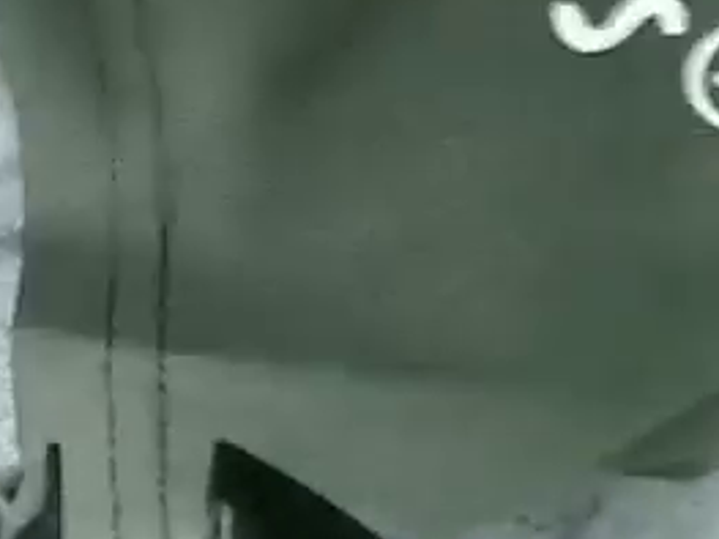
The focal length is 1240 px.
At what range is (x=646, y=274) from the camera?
0.170 metres

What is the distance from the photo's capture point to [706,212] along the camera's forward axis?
16.7cm

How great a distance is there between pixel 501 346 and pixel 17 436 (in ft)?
0.215

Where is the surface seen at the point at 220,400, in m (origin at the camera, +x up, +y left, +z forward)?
(-0.018, 0.018, 0.166)

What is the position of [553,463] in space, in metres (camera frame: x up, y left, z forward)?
(-0.028, -0.028, 0.189)

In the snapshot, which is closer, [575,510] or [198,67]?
[198,67]

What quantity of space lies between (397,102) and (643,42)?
1.15 inches

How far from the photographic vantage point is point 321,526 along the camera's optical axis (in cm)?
11.6

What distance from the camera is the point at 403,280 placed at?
162 millimetres

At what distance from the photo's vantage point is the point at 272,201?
15.2cm

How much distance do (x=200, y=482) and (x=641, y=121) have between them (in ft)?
0.243

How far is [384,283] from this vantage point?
0.161m

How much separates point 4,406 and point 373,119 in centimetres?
6.0

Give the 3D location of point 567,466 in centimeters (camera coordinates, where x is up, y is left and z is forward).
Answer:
(-2.9, -3.0, 19.0)

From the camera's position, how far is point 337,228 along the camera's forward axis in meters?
0.156

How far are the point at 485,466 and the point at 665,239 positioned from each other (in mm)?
42

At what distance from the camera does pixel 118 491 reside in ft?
0.550

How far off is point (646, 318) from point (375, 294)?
0.125ft

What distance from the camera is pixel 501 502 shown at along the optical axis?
0.629 feet
